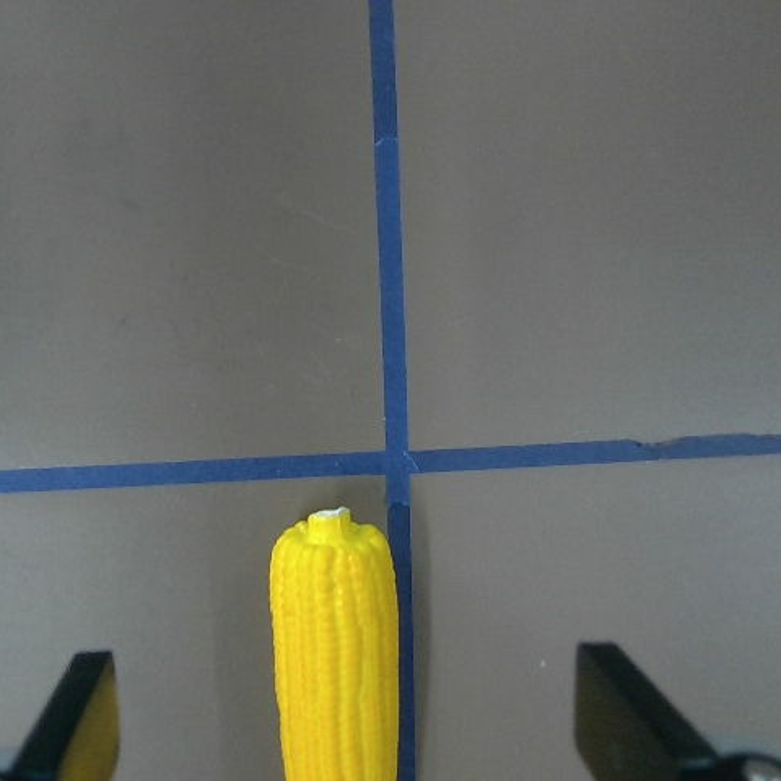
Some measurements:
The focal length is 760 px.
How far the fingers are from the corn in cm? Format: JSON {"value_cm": 12}
